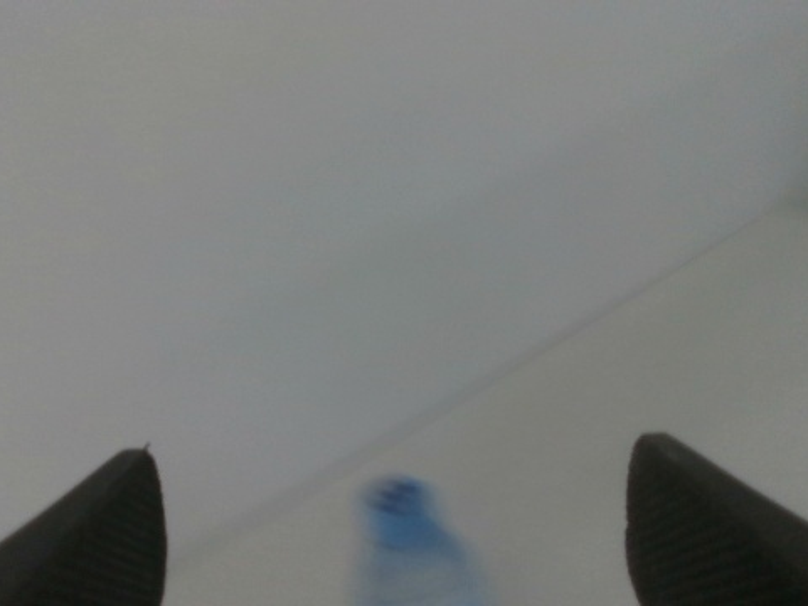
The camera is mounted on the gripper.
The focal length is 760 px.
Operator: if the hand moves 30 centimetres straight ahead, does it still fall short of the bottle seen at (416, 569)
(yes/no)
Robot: No.
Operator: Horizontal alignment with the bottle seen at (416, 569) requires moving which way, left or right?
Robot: Right.
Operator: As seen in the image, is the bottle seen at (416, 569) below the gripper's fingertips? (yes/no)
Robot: Yes.
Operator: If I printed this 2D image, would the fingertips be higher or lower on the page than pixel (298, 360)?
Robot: Lower.
